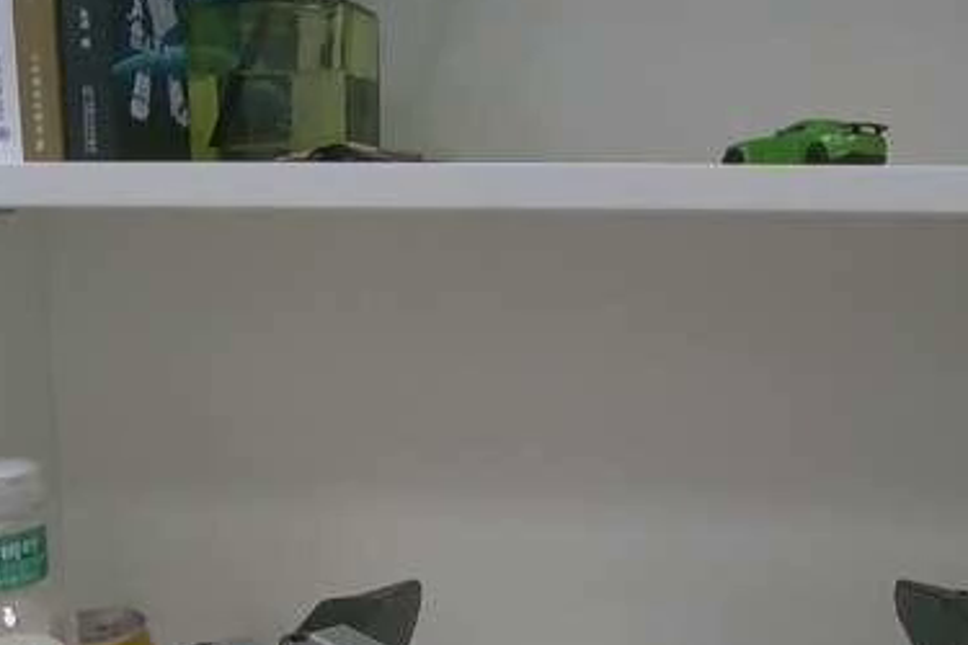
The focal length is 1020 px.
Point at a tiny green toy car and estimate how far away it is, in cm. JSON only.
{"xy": [806, 140], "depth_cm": 46.0}
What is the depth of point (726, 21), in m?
0.625
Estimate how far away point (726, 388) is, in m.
0.658
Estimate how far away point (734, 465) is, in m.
0.664
